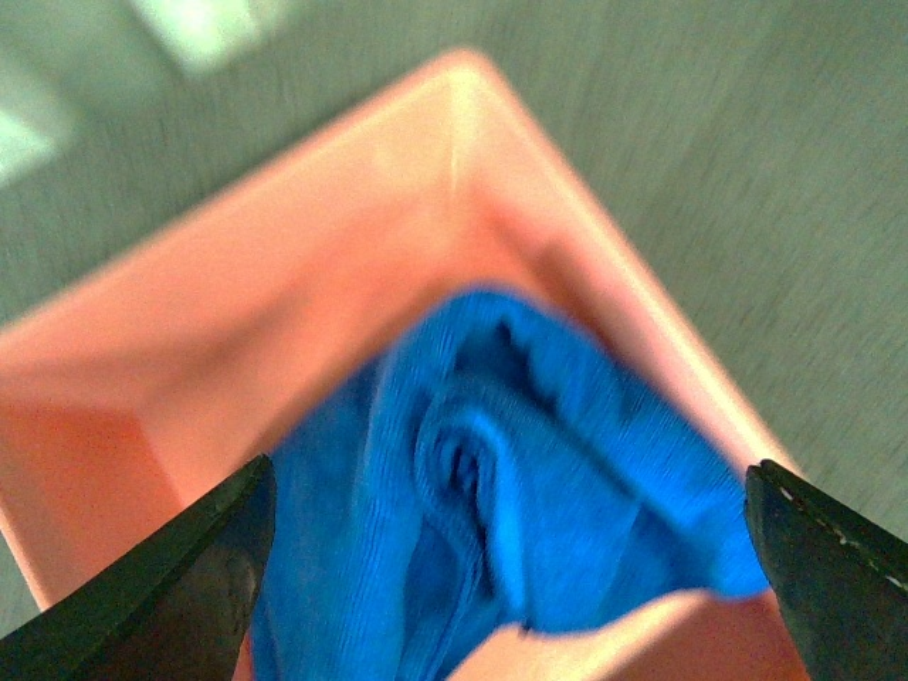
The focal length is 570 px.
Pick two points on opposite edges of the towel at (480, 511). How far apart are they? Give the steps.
Physical size ~ 13.7 cm
Edge pixels: (428, 315), (510, 622)
Size in the image = sqrt((510 - 428)**2 + (622 - 315)**2) = 318 px
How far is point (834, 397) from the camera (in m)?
0.299
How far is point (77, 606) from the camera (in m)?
0.065
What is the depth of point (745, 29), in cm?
34.8
